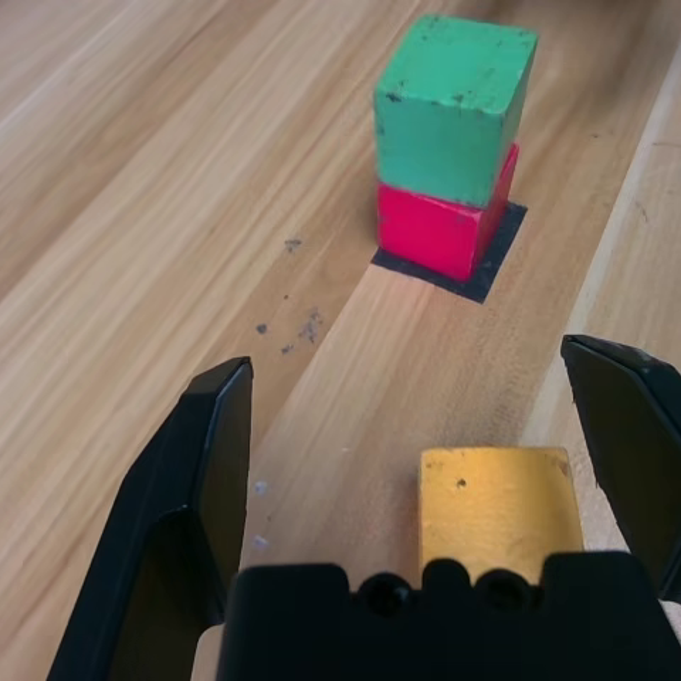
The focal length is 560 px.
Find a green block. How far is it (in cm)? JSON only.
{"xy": [451, 85], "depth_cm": 16.3}
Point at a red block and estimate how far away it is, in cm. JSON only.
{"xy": [433, 233], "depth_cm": 20.7}
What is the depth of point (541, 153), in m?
0.253
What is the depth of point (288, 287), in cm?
23.0
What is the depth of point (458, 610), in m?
0.058
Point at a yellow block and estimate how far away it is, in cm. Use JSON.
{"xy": [497, 504], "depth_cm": 14.4}
